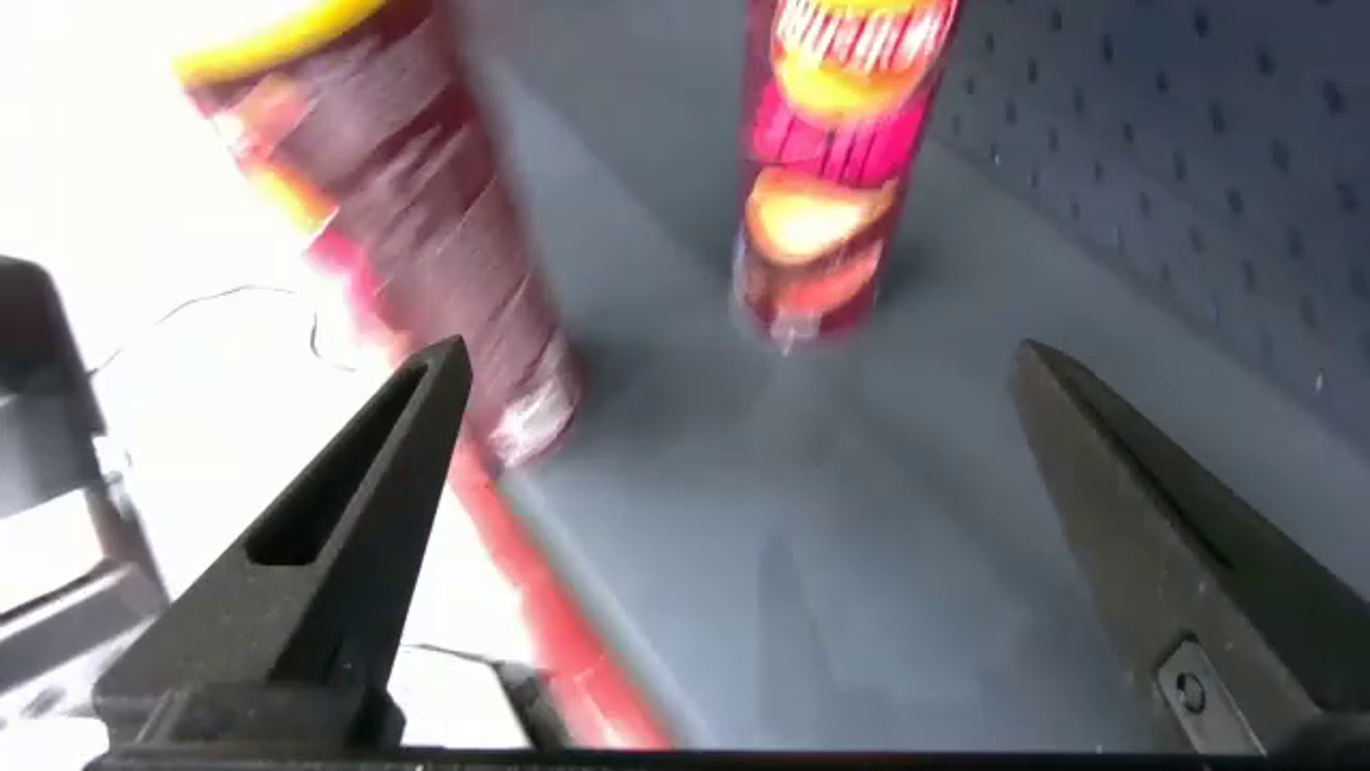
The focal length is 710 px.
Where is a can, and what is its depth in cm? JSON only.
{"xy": [330, 84], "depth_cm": 13.5}
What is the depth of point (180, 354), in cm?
144.9
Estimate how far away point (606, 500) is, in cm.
30.2
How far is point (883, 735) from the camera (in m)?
0.26
